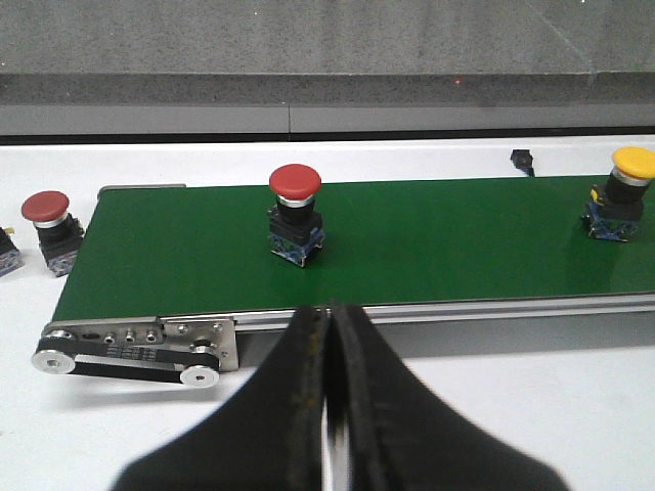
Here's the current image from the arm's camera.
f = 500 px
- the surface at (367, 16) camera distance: 73.3cm.
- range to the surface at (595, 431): 37.7cm.
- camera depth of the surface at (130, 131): 64.0cm.
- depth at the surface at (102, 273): 38.9cm.
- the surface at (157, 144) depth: 64.0cm.
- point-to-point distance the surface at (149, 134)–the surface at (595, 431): 57.2cm.
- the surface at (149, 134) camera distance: 64.6cm.
